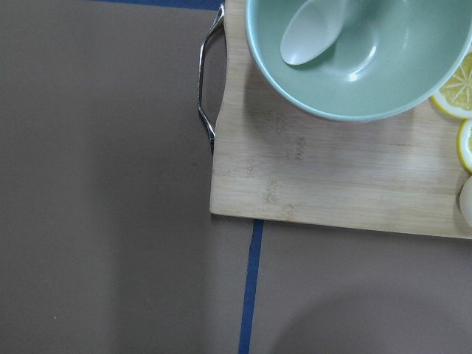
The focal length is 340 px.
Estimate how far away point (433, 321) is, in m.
0.30
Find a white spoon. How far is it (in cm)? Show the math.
Location: (315, 26)
Edges: (293, 15), (333, 42)
Span in the image = √((333 - 293)² + (42 - 15)²) = 48 px
Real span ≈ 3.4 cm
Distance from the camera = focal length · real span / span in the image = 340 · 3.4 / 48 = 24.1 cm
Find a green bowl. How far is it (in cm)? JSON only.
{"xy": [397, 49], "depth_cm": 24.7}
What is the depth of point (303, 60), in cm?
25.5
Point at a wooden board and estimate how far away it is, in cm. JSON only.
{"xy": [289, 165], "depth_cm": 29.1}
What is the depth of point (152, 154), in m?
0.31
